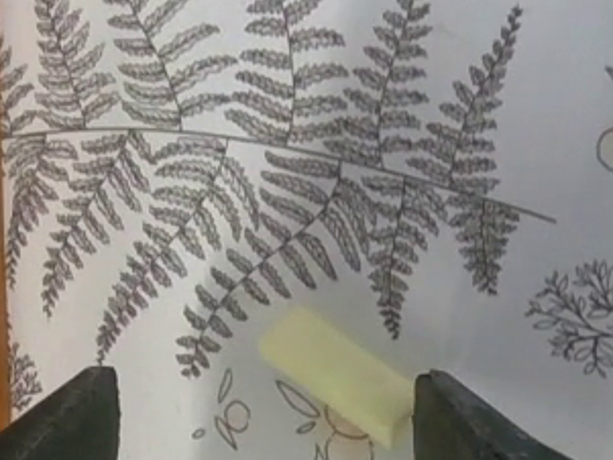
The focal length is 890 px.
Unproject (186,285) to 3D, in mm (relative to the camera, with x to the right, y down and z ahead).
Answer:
(-25, 12, 181)

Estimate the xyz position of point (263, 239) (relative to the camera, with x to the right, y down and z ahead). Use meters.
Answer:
(-0.009, 0.002, 0.174)

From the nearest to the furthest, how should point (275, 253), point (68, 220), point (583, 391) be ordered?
point (583, 391), point (275, 253), point (68, 220)

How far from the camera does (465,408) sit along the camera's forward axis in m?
0.118

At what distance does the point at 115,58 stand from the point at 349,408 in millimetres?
90

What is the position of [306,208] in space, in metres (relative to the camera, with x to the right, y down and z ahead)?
(0.000, -0.004, 0.171)

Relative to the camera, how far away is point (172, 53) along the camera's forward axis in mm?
185

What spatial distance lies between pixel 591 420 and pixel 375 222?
0.051 metres

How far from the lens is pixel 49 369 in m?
0.194

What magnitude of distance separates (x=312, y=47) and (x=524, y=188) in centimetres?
4.9

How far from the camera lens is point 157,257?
0.603 feet

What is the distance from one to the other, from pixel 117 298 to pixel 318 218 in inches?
1.94

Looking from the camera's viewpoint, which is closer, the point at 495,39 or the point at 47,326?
the point at 495,39

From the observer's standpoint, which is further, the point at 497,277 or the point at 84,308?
the point at 84,308

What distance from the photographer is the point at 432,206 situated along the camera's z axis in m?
0.161

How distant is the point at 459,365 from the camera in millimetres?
157

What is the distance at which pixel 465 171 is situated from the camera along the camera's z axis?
15.9cm

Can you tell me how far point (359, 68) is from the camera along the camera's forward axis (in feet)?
0.553

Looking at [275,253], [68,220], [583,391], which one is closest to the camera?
[583,391]

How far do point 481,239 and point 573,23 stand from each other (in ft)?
0.129

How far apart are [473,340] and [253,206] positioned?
0.050 meters

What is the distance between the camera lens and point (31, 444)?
0.101 m

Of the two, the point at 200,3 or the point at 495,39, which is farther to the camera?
the point at 200,3
